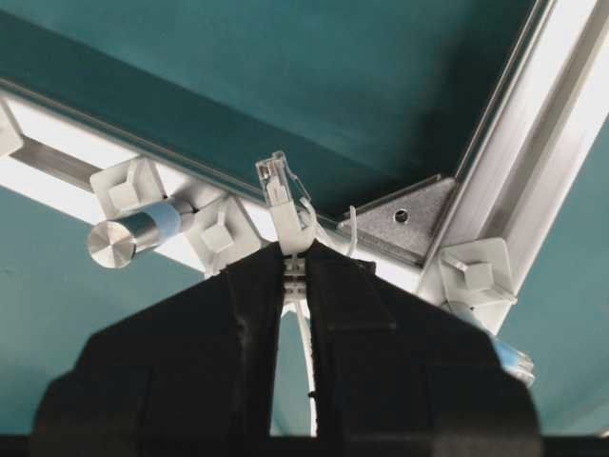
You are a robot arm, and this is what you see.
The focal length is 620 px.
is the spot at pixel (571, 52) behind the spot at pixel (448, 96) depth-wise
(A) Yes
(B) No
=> B
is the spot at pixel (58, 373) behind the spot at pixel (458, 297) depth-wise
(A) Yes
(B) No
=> A
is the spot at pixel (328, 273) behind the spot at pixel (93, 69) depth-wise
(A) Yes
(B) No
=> B
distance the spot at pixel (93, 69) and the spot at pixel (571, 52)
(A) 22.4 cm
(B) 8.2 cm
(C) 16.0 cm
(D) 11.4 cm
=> C
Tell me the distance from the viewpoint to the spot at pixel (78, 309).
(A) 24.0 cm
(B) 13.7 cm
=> A
